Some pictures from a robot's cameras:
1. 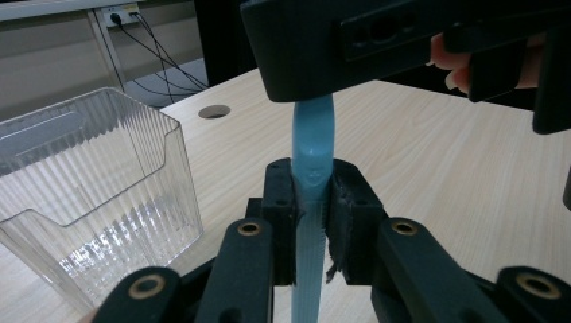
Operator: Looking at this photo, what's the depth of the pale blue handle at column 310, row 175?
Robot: About 3.5 inches.
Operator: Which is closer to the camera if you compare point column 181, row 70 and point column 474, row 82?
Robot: Point column 474, row 82.
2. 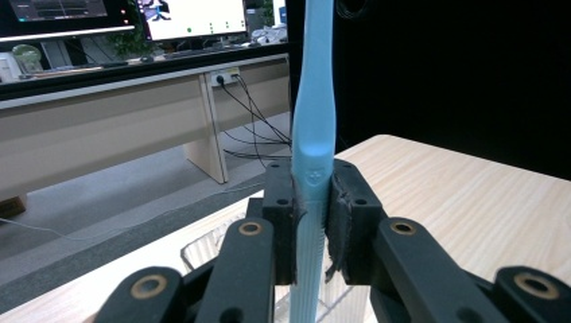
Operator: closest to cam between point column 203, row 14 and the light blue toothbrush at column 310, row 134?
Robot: The light blue toothbrush at column 310, row 134.
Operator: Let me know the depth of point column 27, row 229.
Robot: About 60.9 inches.
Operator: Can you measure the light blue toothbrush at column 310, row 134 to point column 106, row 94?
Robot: About 58.4 inches.
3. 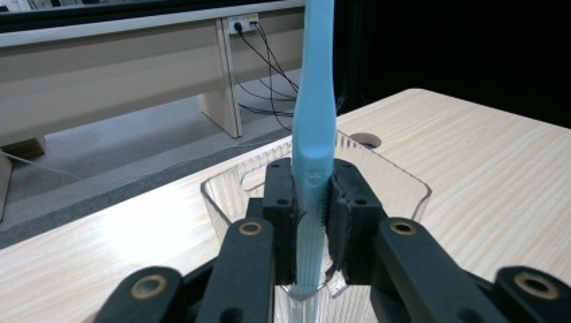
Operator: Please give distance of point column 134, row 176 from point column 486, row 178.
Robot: About 61.5 inches.
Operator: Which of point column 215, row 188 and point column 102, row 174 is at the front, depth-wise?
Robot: Point column 215, row 188.
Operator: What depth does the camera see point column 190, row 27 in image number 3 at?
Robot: About 53.7 inches.
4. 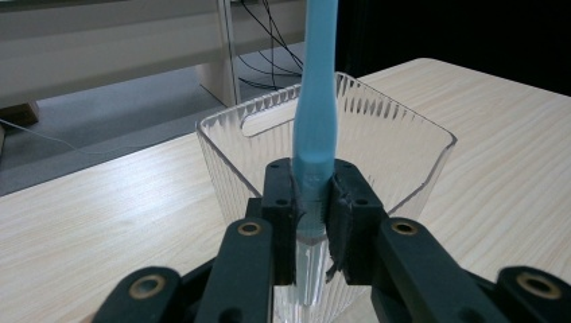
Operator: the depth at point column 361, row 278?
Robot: About 3.1 inches.
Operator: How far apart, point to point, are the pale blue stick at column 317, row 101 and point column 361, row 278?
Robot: About 2.0 inches.
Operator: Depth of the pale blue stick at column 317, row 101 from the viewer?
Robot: About 3.2 inches.
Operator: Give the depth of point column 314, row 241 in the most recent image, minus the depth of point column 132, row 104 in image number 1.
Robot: -5.0 inches.
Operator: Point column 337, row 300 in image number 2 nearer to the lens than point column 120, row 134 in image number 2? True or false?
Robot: True.
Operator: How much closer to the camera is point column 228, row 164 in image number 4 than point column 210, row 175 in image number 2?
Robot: 69.1 inches.
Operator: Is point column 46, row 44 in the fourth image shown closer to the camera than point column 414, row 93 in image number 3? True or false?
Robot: False.
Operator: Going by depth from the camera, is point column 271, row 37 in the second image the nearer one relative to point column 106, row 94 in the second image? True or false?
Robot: False.
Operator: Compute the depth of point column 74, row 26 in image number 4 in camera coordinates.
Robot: About 45.3 inches.
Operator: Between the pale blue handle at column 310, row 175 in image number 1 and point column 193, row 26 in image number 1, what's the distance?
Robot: About 71.0 inches.
